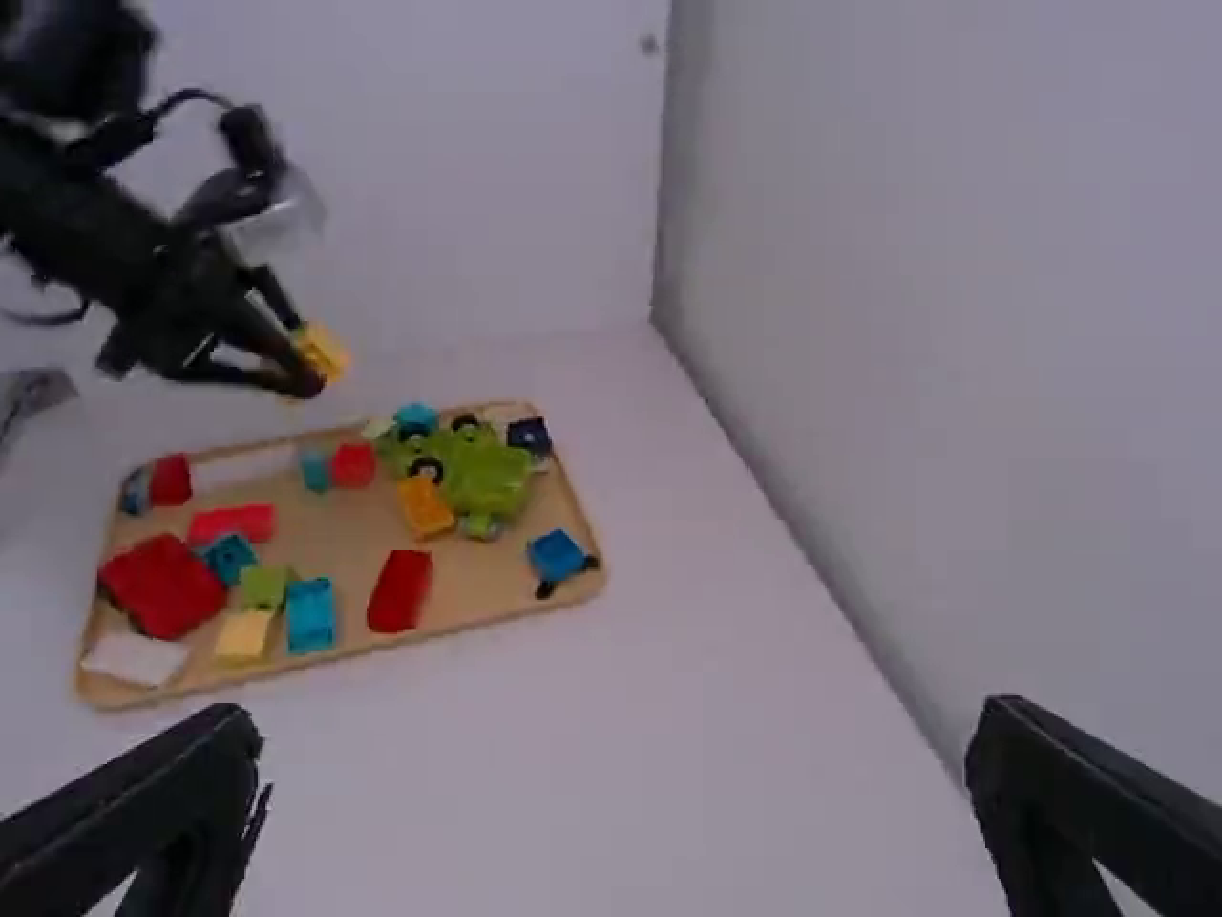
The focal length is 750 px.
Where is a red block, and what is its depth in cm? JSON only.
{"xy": [405, 577], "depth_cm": 56.3}
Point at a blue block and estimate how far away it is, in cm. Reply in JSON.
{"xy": [312, 597], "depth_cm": 54.8}
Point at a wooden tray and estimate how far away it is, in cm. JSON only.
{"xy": [340, 533], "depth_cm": 62.4}
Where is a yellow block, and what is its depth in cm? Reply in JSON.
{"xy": [426, 511], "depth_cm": 62.3}
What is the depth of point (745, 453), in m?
0.764
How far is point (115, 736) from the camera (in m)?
0.484
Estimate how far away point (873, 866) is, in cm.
44.1
